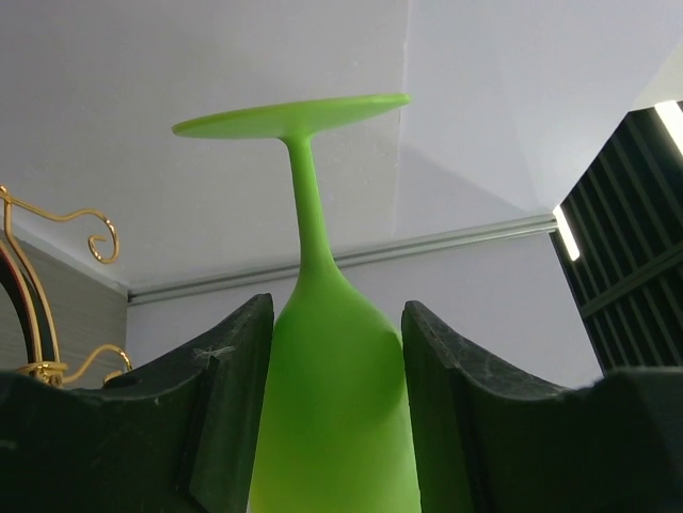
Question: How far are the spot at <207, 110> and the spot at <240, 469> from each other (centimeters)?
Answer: Somewhere around 46.8 centimeters.

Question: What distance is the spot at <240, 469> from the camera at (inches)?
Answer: 4.0 inches.

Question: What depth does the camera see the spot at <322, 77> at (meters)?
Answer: That's 0.474 meters.

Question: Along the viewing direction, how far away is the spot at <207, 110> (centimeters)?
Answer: Its depth is about 48.9 centimeters.

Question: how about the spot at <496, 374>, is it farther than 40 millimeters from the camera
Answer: Yes

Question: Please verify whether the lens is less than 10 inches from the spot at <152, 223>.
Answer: No

